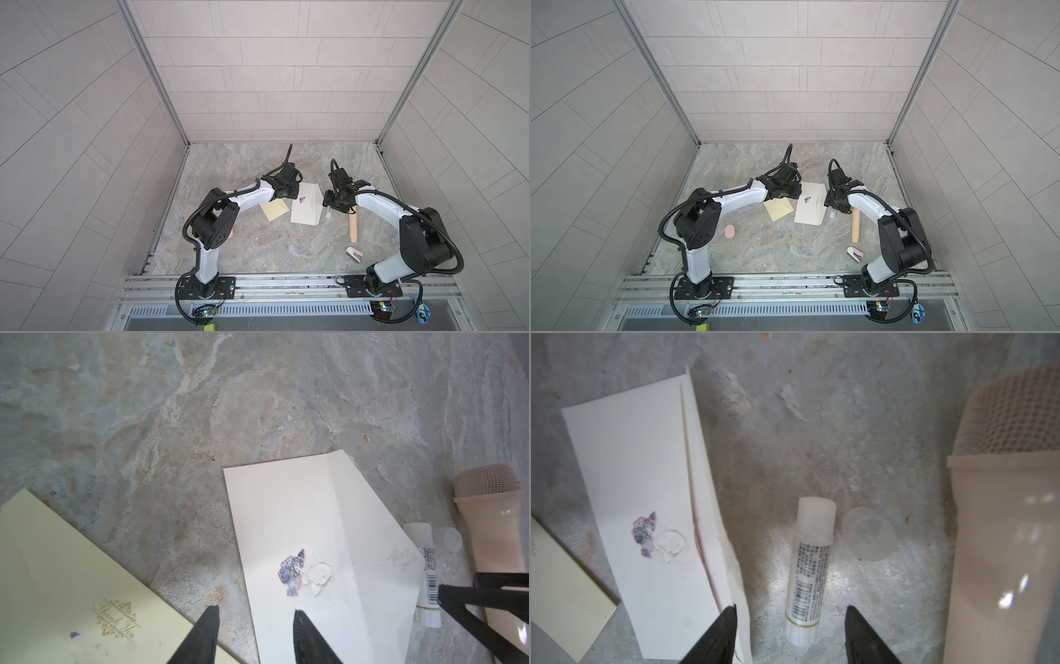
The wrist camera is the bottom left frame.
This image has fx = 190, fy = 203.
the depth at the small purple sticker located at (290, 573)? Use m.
0.174

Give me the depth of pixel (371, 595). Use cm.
18.9

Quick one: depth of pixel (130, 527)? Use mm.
151

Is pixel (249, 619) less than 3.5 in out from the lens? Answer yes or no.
no

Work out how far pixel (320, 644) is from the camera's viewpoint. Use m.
0.069

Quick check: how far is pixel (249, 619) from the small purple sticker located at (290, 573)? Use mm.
52

